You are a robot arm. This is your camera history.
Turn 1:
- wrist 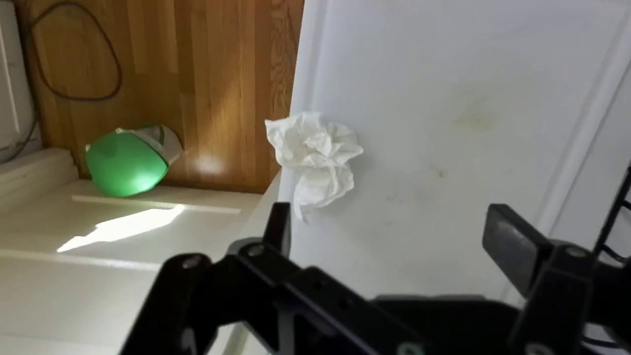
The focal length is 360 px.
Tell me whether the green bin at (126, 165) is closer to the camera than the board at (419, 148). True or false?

false

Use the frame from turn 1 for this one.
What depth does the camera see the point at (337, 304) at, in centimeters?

8.5

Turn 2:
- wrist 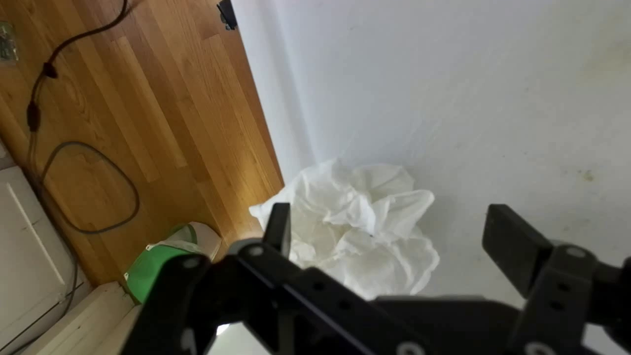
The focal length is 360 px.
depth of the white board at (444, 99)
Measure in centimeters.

18.5

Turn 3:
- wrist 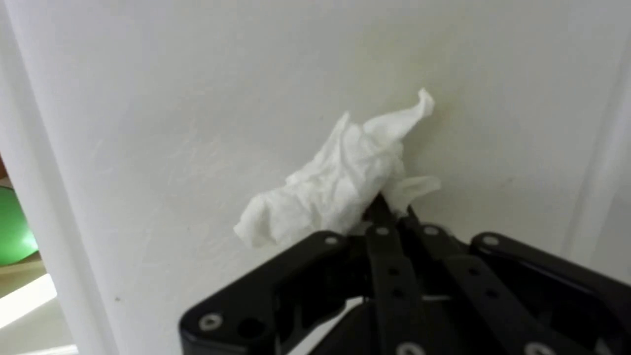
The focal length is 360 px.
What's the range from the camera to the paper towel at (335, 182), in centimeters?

15.2

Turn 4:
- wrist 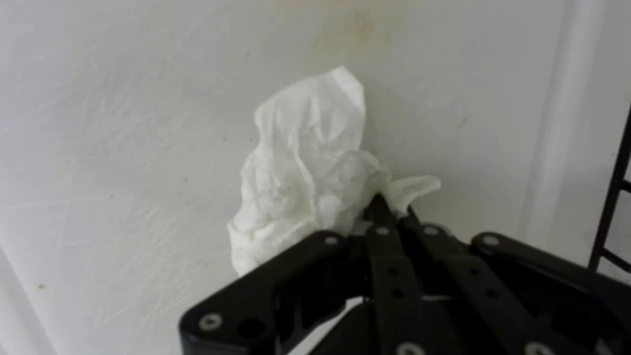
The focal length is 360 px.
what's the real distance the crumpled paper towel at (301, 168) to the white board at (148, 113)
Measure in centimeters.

6.2

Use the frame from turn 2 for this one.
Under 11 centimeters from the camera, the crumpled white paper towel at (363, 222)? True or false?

false

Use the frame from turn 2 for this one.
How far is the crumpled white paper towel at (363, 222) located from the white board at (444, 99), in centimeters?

7.6

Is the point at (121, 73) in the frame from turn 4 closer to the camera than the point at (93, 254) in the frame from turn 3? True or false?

true

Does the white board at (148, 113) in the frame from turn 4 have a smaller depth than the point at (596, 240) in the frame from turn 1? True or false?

true

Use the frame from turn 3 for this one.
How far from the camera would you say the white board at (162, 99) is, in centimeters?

14.5

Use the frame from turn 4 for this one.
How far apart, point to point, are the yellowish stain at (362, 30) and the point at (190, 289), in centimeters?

14.2

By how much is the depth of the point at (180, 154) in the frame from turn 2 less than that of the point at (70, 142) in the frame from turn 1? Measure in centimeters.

23.9

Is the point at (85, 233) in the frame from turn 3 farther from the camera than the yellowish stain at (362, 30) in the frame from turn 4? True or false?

true

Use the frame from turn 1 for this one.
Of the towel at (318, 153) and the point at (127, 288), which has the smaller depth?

towel at (318, 153)

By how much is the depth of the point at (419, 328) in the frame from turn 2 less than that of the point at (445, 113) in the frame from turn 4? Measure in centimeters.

7.8

